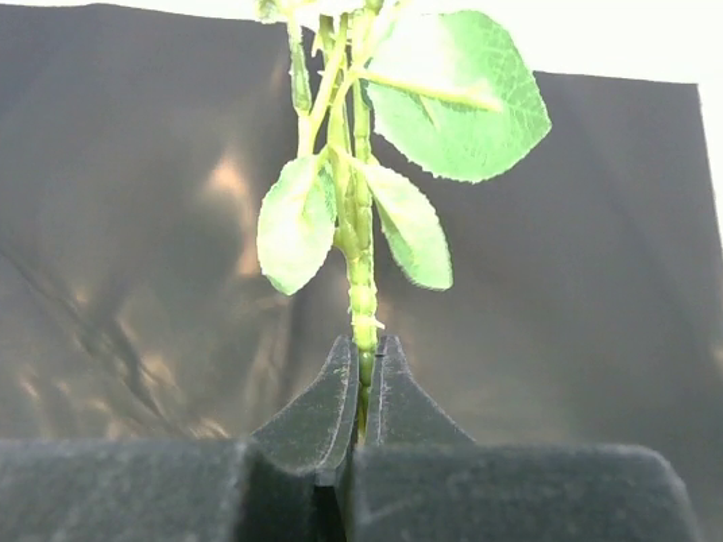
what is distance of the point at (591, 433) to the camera 28.1 cm
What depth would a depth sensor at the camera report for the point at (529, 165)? 34.7 cm
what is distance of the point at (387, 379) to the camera 10.8 cm
